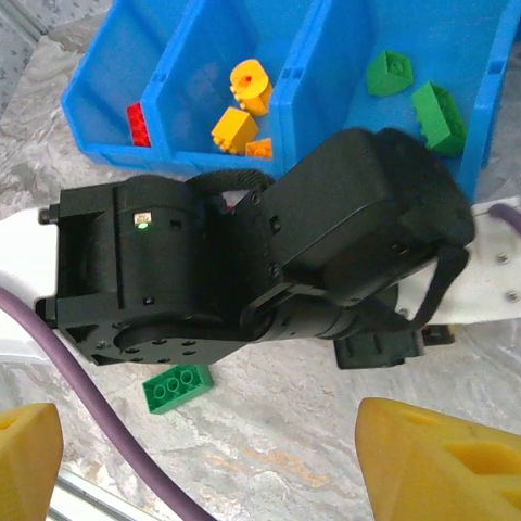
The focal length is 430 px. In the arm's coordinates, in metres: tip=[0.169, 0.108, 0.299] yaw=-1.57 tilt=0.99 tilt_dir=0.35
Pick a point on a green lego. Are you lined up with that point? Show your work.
Green lego: at (437, 114)
Where the gripper would land if lowered vertically: (384, 453)
Gap right in the image ≈ 0.100 m
Gap up in the image ≈ 0.260 m
Image right, in the arm's axes = (cos(yaw), sin(yaw)) = (cos(-1.57), sin(-1.57)) = (0.001, -1.000)
Image up, in the arm's axes = (-sin(yaw), cos(yaw)) = (1.000, 0.001)
Move = gap right × image right + gap up × image up = 0.100 × (0.001, -1.000) + 0.260 × (1.000, 0.001) = (0.260, -0.100) m
New position = tip + move = (0.169, 0.108) + (0.260, -0.100) = (0.429, 0.008) m
Length of the move = √(0.260² + (-0.100)²) = 0.279 m
Lined up (within 0.02 m)? 0.279 ≥ 0.02, so no
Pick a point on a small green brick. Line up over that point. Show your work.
Small green brick: at (179, 384)
Where the gripper would land if lowered vertically: (384, 453)
Gap right in the image ≈ -0.169 m
Gap up in the image ≈ 0.065 m
Image right, in the arm's axes = (cos(yaw), sin(yaw)) = (cos(-1.57), sin(-1.57)) = (0.001, -1.000)
Image up, in the arm's axes = (-sin(yaw), cos(yaw)) = (1.000, 0.001)
Move = gap right × image right + gap up × image up = -0.169 × (0.001, -1.000) + 0.065 × (1.000, 0.001) = (0.065, 0.169) m
New position = tip + move = (0.169, 0.108) + (0.065, 0.169) = (0.234, 0.277) m
Length of the move = √(0.065² + 0.169²) = 0.181 m
Lined up before the move (within 0.02 m)? 0.181 ≥ 0.02, so no
